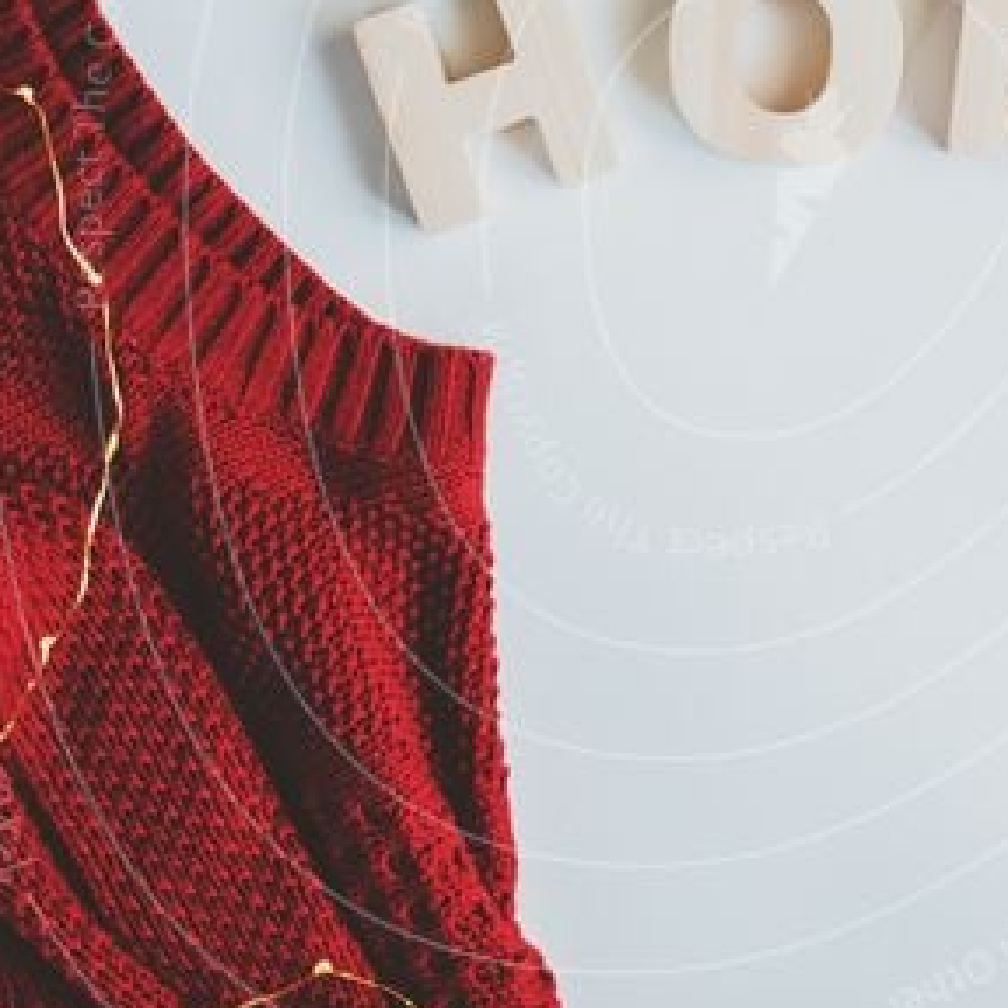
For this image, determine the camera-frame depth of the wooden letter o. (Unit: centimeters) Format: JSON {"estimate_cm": 77.0}
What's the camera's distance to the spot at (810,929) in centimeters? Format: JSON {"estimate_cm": 78.6}
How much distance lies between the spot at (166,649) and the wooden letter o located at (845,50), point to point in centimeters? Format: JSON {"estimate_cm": 23.7}
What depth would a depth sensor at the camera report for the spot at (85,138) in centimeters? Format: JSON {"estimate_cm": 74.9}
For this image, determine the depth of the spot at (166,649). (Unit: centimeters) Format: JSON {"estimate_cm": 73.8}
